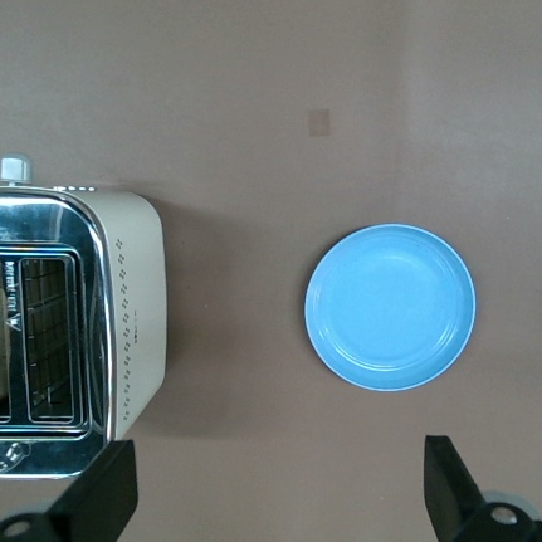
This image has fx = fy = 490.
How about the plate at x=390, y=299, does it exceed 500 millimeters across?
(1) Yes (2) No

(2)

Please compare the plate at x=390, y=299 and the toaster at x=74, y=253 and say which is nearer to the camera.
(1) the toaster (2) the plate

(1)

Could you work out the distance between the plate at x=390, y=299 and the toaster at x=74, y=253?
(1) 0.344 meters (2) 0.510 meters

(1)

